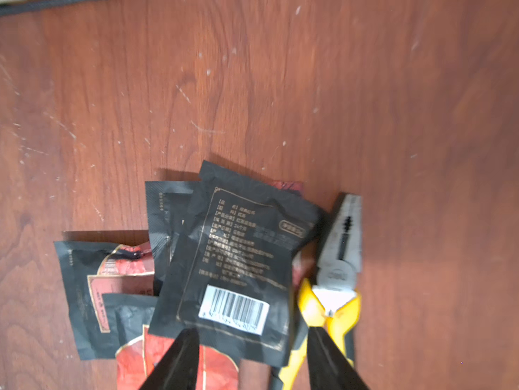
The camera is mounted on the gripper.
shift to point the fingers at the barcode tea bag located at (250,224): Left 4 mm / up 24 mm
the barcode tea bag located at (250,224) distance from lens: 128 mm
